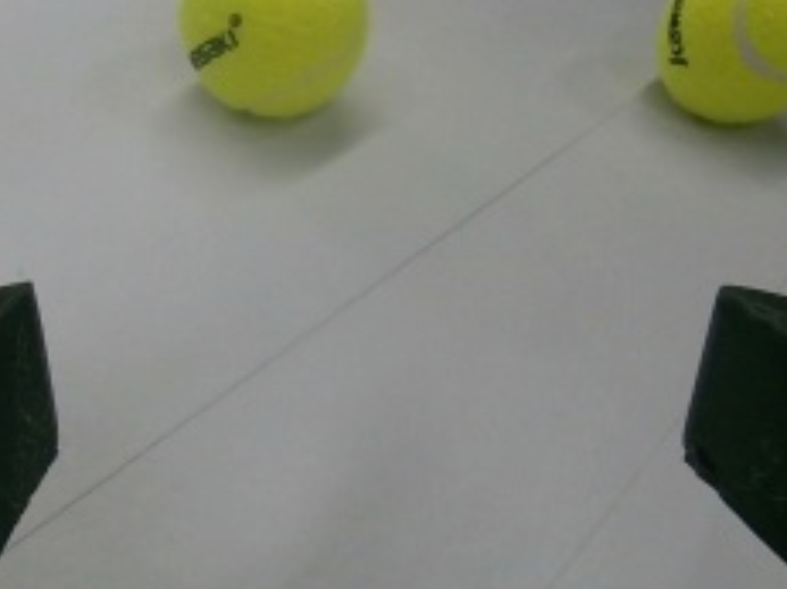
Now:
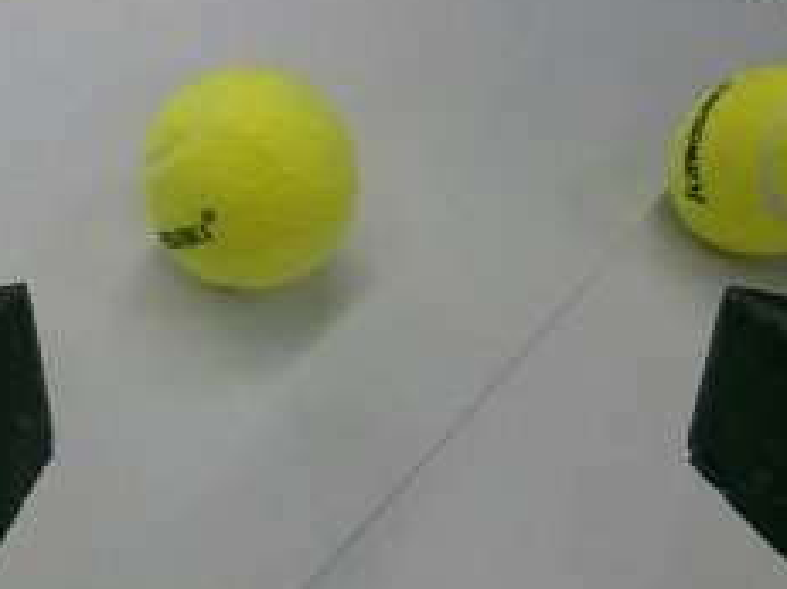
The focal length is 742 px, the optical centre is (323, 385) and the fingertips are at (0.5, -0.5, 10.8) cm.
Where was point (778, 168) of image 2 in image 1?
[751, 19]
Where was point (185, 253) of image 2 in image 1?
[212, 68]
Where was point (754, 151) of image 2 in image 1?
[730, 5]
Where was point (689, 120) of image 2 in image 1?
out of view
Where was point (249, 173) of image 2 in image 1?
out of view
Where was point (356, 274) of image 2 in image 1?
[364, 117]
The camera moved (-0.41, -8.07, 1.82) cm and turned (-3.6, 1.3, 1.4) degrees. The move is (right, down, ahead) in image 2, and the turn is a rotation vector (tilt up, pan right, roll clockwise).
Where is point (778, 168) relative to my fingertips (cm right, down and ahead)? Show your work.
Same point in image 1: (751, 19)
Lens distortion: small
Corrected for the turn = (751, 19) rotated by (3.6, -1.3, -1.4) degrees = (733, -46)
Parallax in y = -46 - 168 = -214 px
Pixels from centre = -46 - 385 = -431 px
Depth = (focal length * move down - pixels from centre * move ahead) / parallax = (742 * (-8.07) - (-431) * 1.82) / (-214) = (-5987.94 - (-784.42)) / (-214) = -5203.52 / (-214) = 24.3 cm
Right of the camera: about 15.1 cm
Down from the camera: about -7.2 cm
From the fingertips = (right, down, depth) - fingertips = (15.1, -7.2, 24.3) - (0.5, -0.5, 10.8) = (14.6, -6.7, 13.5) cm
Between the fingers? no
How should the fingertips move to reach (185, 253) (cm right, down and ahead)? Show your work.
Same point in image 1: (212, 68)
Lens distortion: small
Corrected for the turn = (212, 68) rotated by (3.6, -1.3, -1.4) degrees = (183, 13)
Parallax in y = 13 - 253 = -240 px
Pixels from centre = 13 - 385 = -372 px
Depth = (focal length * move down - pixels from centre * move ahead) / parallax = (742 * (-8.07) - (-372) * 1.82) / (-240) = (-5987.94 - (-677.04)) / (-240) = -5310.9 / (-240) = 22.1 cm
Right of the camera = (x - centre x) * depth / focal length = (185 - 323) * 22.1 / 742 = -4.1 cm
Down from the camera = (y - centre y) * depth / focal length = (253 - 385) * 22.1 / 742 = -3.9 cm
From the fingertips = (right, down, depth) - fingertips = (-4.1, -3.9, 22.1) - (0.5, -0.5, 10.8) = (-4.6, -3.4, 11.3) cm
Between the fingers? no
